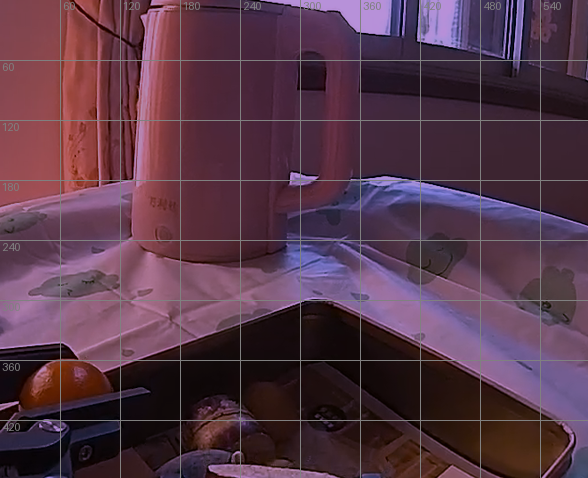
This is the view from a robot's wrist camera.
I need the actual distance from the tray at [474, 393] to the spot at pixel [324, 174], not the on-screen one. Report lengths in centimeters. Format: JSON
{"estimate_cm": 24.9}
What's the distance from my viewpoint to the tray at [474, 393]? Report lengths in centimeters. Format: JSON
{"estimate_cm": 21.7}
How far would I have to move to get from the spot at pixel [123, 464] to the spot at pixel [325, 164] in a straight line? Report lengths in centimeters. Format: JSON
{"estimate_cm": 28.5}
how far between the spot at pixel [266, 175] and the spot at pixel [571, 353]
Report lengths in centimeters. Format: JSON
{"estimate_cm": 26.4}
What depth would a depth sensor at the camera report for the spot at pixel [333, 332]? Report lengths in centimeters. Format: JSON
{"estimate_cm": 27.5}
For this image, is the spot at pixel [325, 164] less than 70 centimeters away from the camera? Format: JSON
{"estimate": true}
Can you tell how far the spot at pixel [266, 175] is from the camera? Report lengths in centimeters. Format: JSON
{"estimate_cm": 43.8}
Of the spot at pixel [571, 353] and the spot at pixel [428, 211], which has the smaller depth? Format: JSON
{"estimate": "spot at pixel [571, 353]"}
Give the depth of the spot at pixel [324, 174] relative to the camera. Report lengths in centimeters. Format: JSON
{"estimate_cm": 43.2}
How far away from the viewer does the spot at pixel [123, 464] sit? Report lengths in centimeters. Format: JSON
{"estimate_cm": 21.0}
